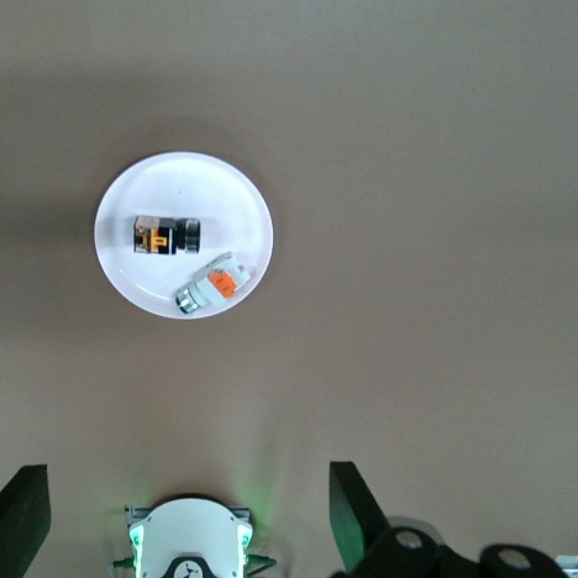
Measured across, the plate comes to 183 mm.
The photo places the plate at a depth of 479 mm.
